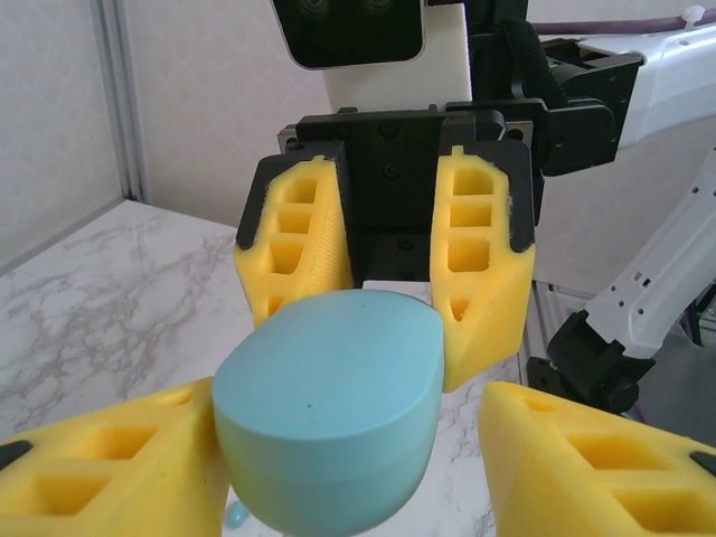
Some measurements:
Question: how far away is the case @ (331, 414) from the camera in this shot
Answer: I'd say 6.8 centimeters.

Question: Order point (46, 356) and point (90, 33) by distance to the camera: which is closest?
Answer: That's point (46, 356).

Question: Identify whichever of point (238, 332) and point (274, 273) lies farther from the camera.
Answer: Point (238, 332) is the farther one.

Question: Distance, point (267, 338) to the case @ (331, 414)?
Answer: Roughly 2.7 centimeters in a straight line.

Question: What depth does the camera see point (267, 338) at?
Answer: 8.9 centimeters, roughly.

